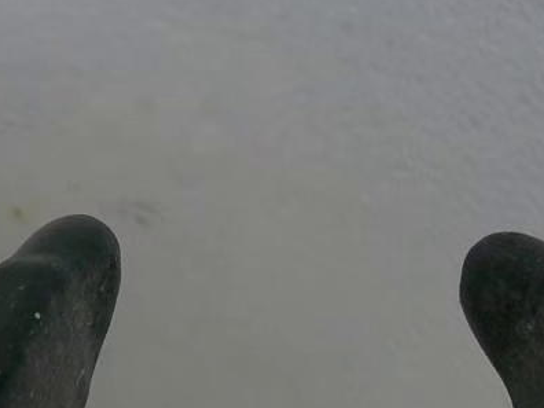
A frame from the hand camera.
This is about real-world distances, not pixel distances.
| pixel [84, 364] to pixel [517, 335] straight line | 0.066m |
| pixel [517, 335] depth estimate | 0.087m |
| closer to viewer pixel [265, 367] vs pixel [57, 363] | pixel [57, 363] |
| pixel [268, 236] or pixel [84, 364] nearer camera | pixel [84, 364] |
